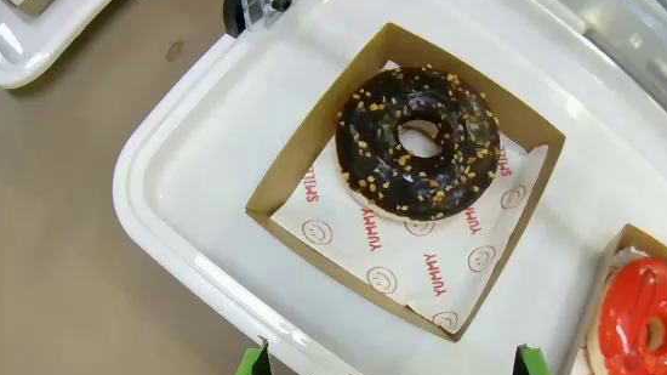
> Which is more compact in actual size, the red glazed donut located at (645,333) or the cardboard box located at (395,44)?
the red glazed donut
> Against the cardboard box located at (395,44), is the red glazed donut located at (645,333) positioned right or left in this shot?
right
> Please state how far the chocolate donut located at (409,187) has to travel left/right, up/down and forward/back, in directions relative to the camera, to get to the cardboard box located at (395,44).
6 millimeters left, 91 millimeters up, 25 millimeters forward
> With respect to the picture, does the red glazed donut located at (645,333) head down or up to reach the cardboard box located at (395,44)?
up
> I'm curious, is the chocolate donut located at (409,187) wider than 200 millimeters?
no
